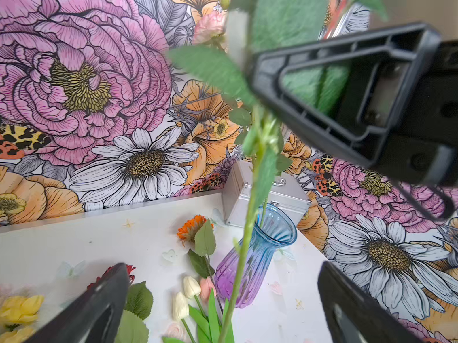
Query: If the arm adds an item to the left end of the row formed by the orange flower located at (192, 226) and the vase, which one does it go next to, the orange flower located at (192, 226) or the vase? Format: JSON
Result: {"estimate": "the orange flower"}
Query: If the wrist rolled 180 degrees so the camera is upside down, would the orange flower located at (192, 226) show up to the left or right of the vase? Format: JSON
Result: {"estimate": "right"}
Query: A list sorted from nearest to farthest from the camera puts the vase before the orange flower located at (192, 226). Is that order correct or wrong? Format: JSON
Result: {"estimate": "correct"}
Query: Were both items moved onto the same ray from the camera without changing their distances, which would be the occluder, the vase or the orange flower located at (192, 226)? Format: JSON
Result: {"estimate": "the vase"}
